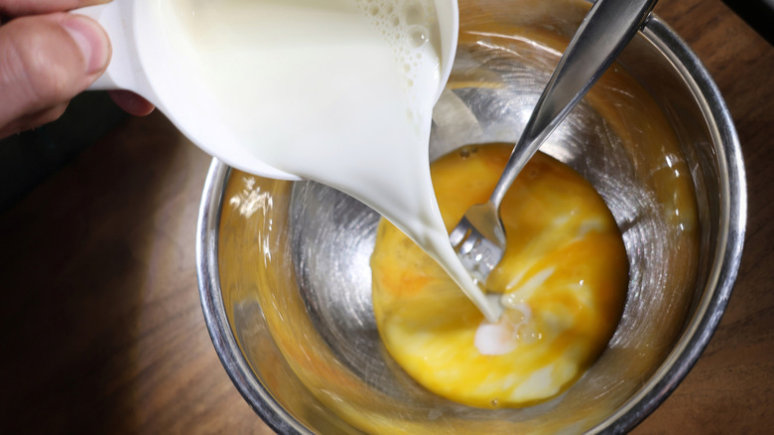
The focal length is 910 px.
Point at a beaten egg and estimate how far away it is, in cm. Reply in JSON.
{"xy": [528, 285], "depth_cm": 38.6}
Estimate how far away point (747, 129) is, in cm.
37.0
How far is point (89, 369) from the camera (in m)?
0.400
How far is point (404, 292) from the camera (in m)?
0.400
